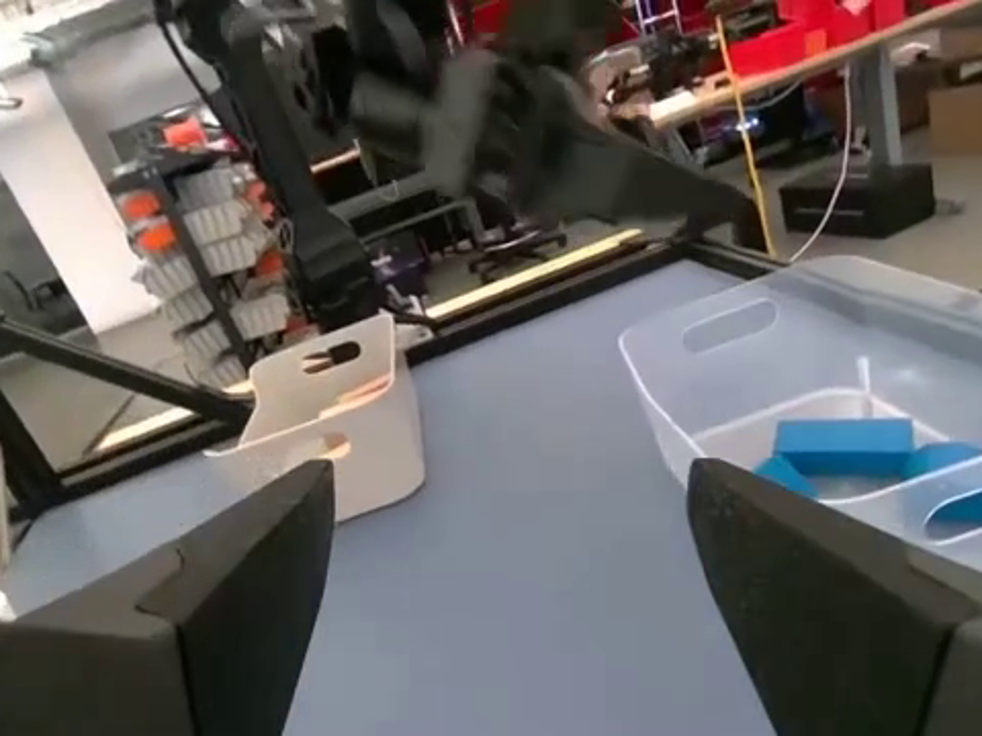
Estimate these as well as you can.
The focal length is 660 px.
range to the blue block at pixel x=825, y=446 from gripper tips: 281 millimetres
